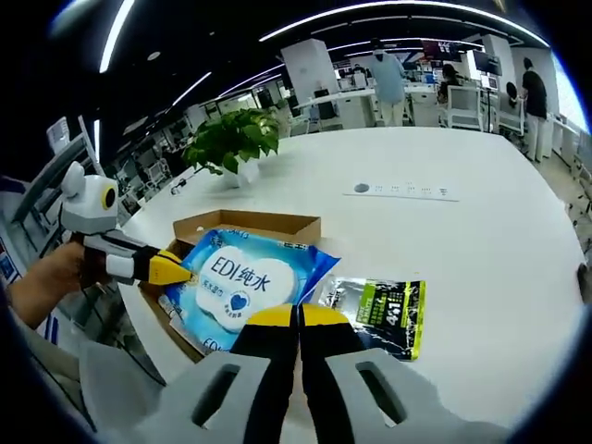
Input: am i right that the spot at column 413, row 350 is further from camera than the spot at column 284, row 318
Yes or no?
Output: Yes
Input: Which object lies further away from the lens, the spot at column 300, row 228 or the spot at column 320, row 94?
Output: The spot at column 320, row 94
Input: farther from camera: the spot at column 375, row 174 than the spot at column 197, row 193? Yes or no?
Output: No
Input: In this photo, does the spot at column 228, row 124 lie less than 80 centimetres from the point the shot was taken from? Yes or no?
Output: Yes
